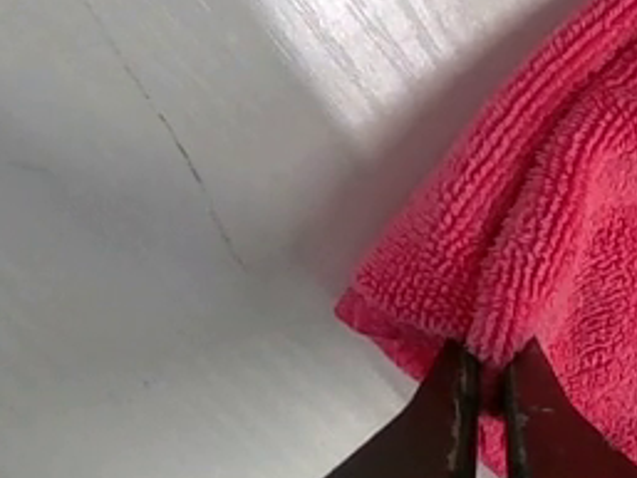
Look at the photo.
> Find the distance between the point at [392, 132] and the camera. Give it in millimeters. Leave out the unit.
139
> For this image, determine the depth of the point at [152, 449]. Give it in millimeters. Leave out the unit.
160
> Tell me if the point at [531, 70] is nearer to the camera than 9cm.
nope
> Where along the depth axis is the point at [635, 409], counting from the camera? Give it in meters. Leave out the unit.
0.16
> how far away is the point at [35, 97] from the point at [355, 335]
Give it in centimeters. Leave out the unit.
6
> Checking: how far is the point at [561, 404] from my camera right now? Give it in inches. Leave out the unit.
4
